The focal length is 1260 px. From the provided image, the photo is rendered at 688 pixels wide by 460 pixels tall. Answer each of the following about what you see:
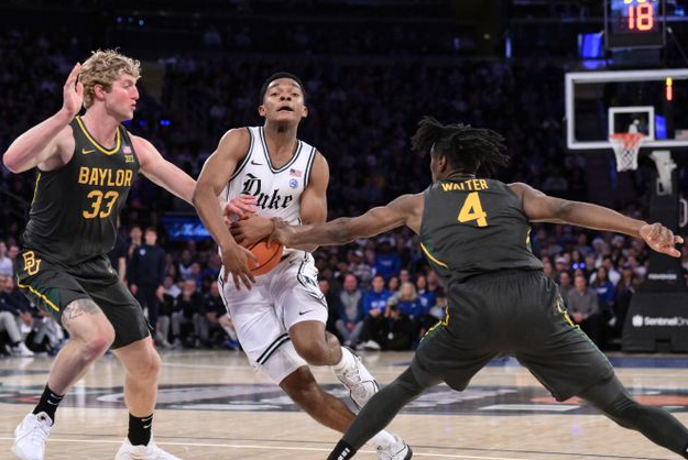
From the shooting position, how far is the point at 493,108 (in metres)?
31.9

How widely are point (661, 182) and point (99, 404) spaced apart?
975 centimetres

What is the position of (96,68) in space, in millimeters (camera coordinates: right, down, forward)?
(-1327, -864, 6729)

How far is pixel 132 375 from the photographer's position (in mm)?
6719

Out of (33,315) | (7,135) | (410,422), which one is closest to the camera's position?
(410,422)

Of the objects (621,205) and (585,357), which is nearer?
(585,357)

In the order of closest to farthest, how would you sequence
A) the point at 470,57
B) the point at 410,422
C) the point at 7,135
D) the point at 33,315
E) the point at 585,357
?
the point at 585,357, the point at 410,422, the point at 33,315, the point at 7,135, the point at 470,57

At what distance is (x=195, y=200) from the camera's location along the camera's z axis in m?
6.27

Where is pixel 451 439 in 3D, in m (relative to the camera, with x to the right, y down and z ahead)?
(0.68, 1.31, 7.88)

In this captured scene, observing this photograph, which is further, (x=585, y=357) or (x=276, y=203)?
(x=276, y=203)

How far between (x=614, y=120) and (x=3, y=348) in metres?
9.46

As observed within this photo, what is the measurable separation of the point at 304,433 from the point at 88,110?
274 centimetres

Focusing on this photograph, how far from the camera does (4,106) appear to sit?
27.4 m

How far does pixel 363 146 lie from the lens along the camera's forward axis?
30708 millimetres

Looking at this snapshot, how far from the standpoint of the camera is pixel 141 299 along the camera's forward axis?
18699 millimetres

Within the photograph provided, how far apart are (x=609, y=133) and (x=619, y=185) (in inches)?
495

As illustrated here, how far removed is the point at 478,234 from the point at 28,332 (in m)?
14.8

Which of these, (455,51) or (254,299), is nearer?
(254,299)

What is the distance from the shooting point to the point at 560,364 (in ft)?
17.6

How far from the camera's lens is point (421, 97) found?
32.2 metres

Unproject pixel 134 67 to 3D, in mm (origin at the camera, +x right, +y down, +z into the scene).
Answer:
(-1145, -889, 6878)

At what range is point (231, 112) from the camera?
30791 mm

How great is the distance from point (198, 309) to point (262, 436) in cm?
1295
